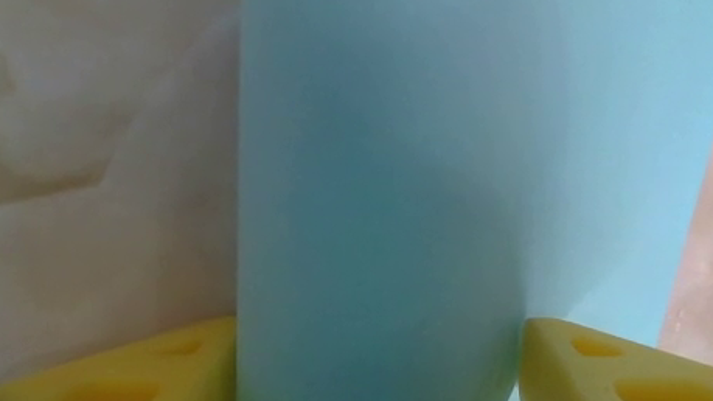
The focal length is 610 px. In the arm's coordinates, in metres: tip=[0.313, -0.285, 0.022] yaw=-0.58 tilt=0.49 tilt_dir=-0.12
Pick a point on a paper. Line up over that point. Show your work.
Paper: pixel (410, 55)
Going straight down, the gripper lands at: (389, 345)
Error right in the picture ≈ 0.002 m
Error up in the picture ≈ 0.044 m
Picture right, in the arm's axes = (cos(yaw), sin(yaw)) = (cos(-0.58), sin(-0.58)) = (0.836, -0.548)
Picture up, in the arm's axes = (-sin(yaw), cos(yaw)) = (0.548, 0.836)
Move = error right × picture right + error up × picture up = 0.002 × (0.836, -0.548) + 0.044 × (0.548, 0.836) = (0.026, 0.036) m
Target = tip + move = (0.313, -0.285) + (0.026, 0.036) = (0.339, -0.249) m
Length of the move = √(0.026² + 0.036²) = 0.044 m
Lined up before the move (within 0.02 m)? 0.044 ≥ 0.02, so no
